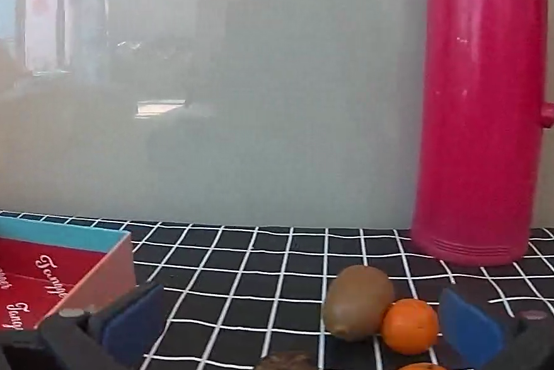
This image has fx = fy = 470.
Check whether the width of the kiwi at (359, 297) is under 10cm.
Yes
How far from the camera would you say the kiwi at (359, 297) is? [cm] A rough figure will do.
31cm
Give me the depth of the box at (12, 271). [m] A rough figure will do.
0.37m
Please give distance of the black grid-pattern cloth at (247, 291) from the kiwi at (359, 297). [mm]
116mm
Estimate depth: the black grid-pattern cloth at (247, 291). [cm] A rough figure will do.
39cm
